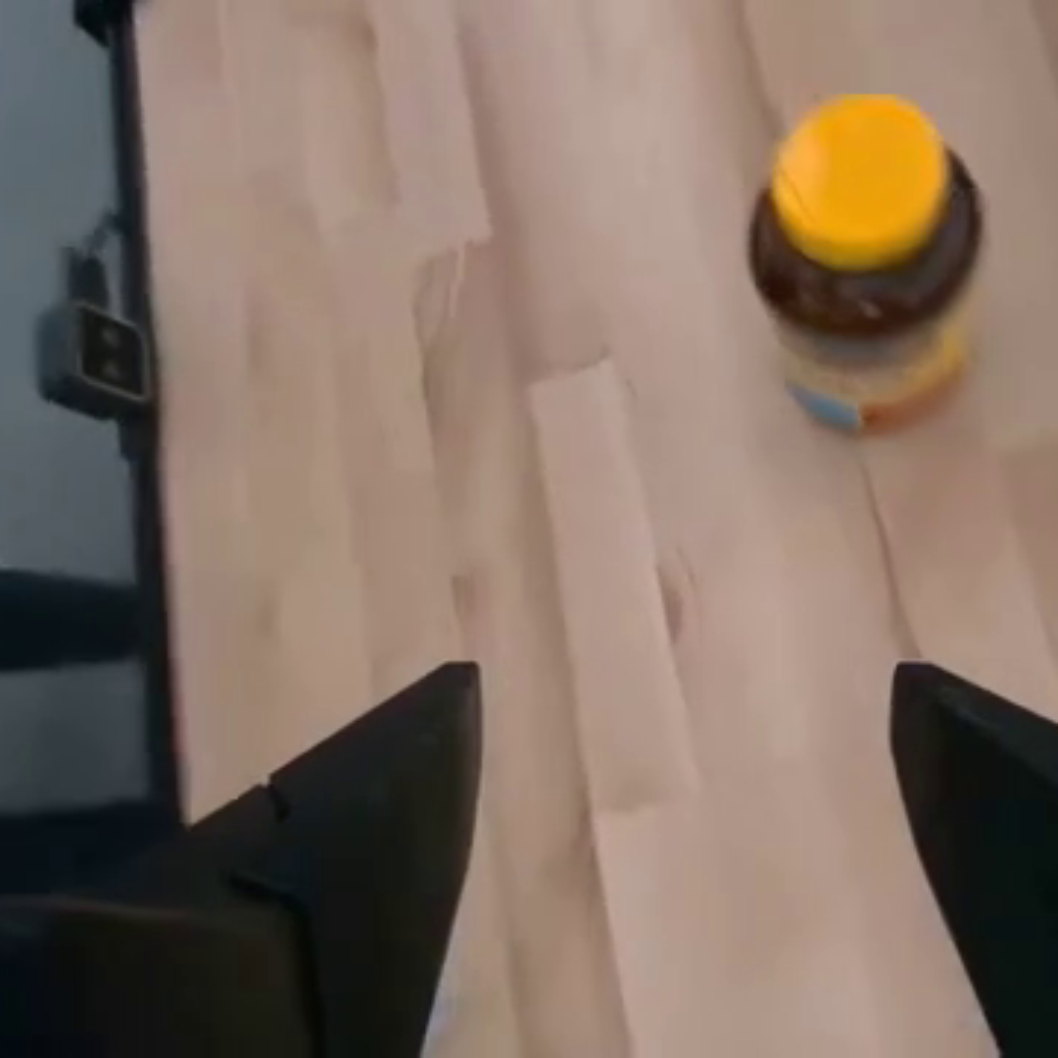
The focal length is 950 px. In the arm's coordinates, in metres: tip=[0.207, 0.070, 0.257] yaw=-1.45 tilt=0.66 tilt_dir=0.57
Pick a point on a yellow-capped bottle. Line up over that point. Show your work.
Yellow-capped bottle: at (865, 218)
Where the gripper would land: (857, 737)
Offset right in the image ≈ 0.018 m
Offset up in the image ≈ 0.136 m
Image right, in the arm's axes = (cos(yaw), sin(yaw)) = (cos(-1.45), sin(-1.45)) = (0.121, -0.993)
Image up, in the arm's axes = (-sin(yaw), cos(yaw)) = (0.993, 0.121)
Move = offset right × image right + offset up × image up = 0.018 × (0.121, -0.993) + 0.136 × (0.993, 0.121) = (0.137, -0.001) m
Goal = tip + move = (0.207, 0.070) + (0.137, -0.001) = (0.344, 0.069) m
Distance to move = √(0.137² + (-0.001)²) = 0.137 m
Lined up already (within 0.02 m)? 0.137 ≥ 0.02, so no
